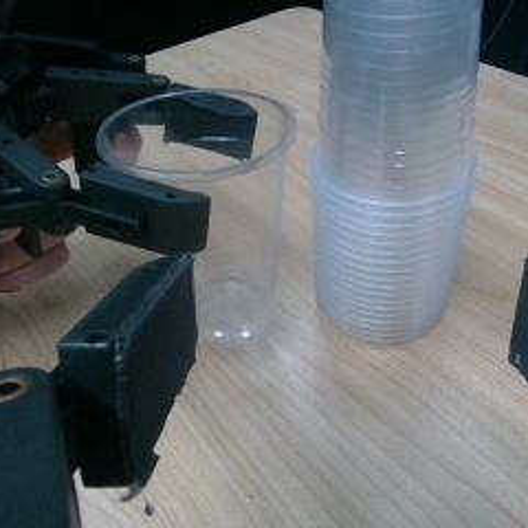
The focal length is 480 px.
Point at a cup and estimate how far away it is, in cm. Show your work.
Position in the image: (216, 133)
Edge pixels: (173, 93), (275, 280)
Span in pixels = √((275 - 173)² + (280 - 93)²) = 213 px
Real span ≈ 9.0 cm
Distance = focal length · real span / span in pixels = 480 · 9.0 / 213 = 20.3 cm
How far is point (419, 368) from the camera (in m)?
0.233
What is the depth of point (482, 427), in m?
0.210
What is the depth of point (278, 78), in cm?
48.1
